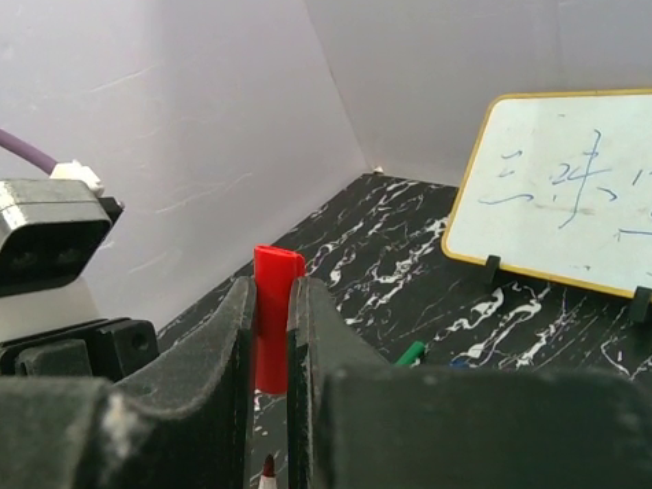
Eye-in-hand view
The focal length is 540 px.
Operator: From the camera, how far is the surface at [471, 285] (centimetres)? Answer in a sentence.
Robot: From the lens, the surface at [471, 285] is about 61.7 centimetres away.
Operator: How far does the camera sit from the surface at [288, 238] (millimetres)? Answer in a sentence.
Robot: The surface at [288, 238] appears at a camera distance of 868 millimetres.
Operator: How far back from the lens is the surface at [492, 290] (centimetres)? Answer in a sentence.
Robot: Along the camera's viewing axis, the surface at [492, 290] is 59.6 centimetres out.
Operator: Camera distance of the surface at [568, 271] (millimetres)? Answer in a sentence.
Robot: Relative to the camera, the surface at [568, 271] sits at a depth of 529 millimetres.
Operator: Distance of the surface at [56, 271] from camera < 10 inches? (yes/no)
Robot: Yes.
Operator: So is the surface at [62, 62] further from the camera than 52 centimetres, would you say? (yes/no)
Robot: Yes.
